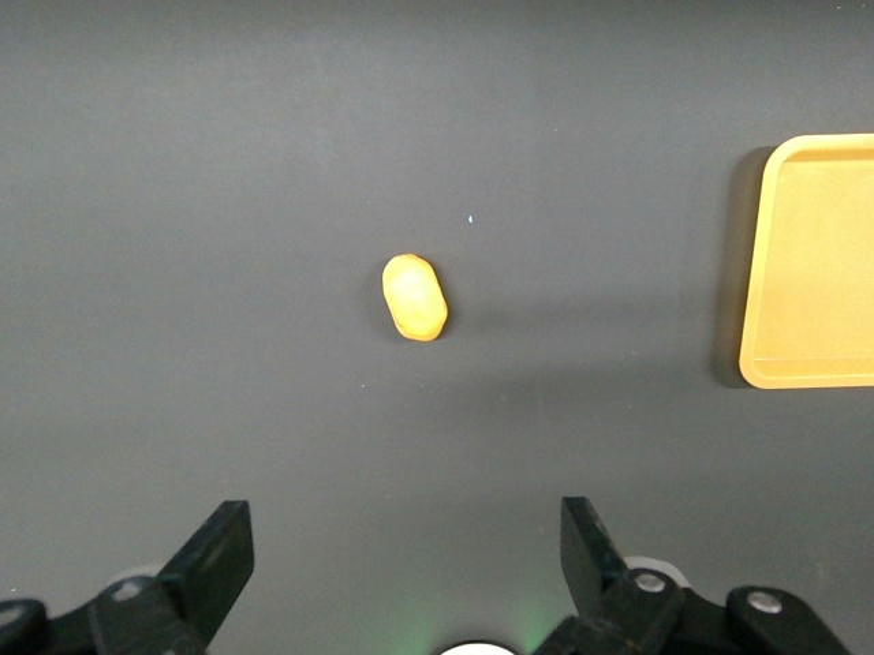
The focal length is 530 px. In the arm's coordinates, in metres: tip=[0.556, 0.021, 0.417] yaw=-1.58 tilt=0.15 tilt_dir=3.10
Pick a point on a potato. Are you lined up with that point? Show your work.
Potato: pixel (414, 298)
Where the gripper would land: (432, 306)
Gap right in the image ≈ -0.018 m
Gap up in the image ≈ 0.009 m
Image right, in the arm's axes = (cos(yaw), sin(yaw)) = (cos(-1.58), sin(-1.58)) = (-0.009, -1.000)
Image up, in the arm's axes = (-sin(yaw), cos(yaw)) = (1.000, -0.009)
Move = gap right × image right + gap up × image up = -0.018 × (-0.009, -1.000) + 0.009 × (1.000, -0.009) = (0.009, 0.018) m
Goal = tip + move = (0.556, 0.021) + (0.009, 0.018) = (0.565, 0.039) m
Distance to move = √(0.009² + 0.018²) = 0.02012 m
Lined up (within 0.02 m)? 0.02012 ≥ 0.02, so no
